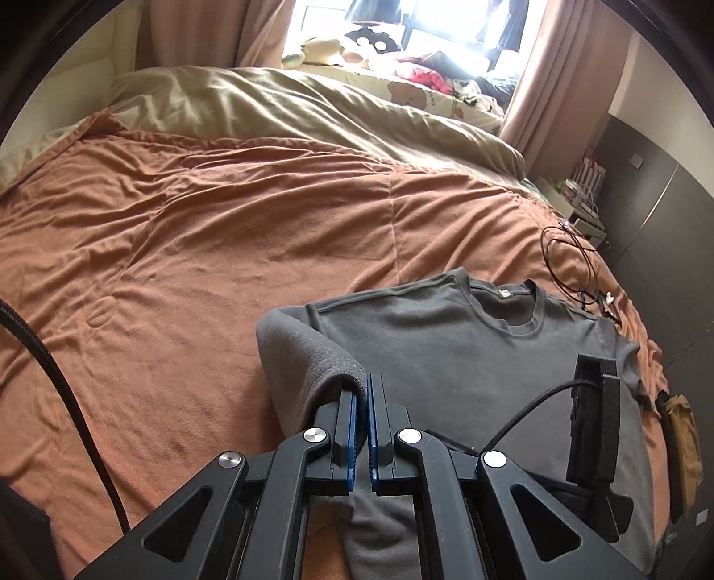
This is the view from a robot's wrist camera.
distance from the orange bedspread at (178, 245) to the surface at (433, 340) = 0.352 meters.
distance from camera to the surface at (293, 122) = 0.508 meters.
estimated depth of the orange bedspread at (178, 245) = 0.309 meters.
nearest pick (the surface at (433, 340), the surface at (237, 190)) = The surface at (433, 340).
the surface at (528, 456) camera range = 0.225 meters.
